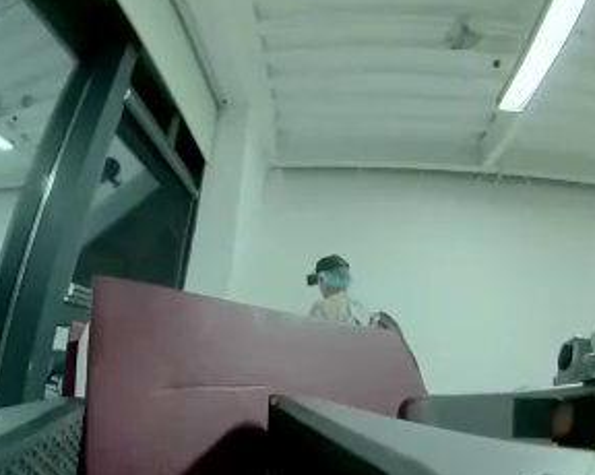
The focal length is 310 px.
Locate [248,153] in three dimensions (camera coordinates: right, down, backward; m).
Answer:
(-0.305, -0.562, -2.053)

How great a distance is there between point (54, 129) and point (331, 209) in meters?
2.41

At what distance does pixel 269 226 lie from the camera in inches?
113.52

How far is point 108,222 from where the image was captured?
98.8 cm

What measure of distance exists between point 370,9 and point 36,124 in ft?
10.79

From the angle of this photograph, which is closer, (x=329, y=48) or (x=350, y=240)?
(x=329, y=48)

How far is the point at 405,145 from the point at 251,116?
164.2 centimetres

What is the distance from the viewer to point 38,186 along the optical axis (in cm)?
74.3

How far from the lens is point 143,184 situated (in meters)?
1.24

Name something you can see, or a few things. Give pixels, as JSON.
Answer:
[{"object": "red cover", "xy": [189, 405]}]

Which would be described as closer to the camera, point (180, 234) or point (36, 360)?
point (36, 360)

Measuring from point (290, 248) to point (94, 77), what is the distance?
83.82 inches

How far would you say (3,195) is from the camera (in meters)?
3.30

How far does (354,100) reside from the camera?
8.227ft

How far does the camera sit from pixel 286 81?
231.8cm

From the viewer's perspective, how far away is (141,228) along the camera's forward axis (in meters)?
1.23

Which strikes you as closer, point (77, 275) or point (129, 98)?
point (77, 275)

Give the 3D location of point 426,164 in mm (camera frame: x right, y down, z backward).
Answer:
(1215, -666, -2988)
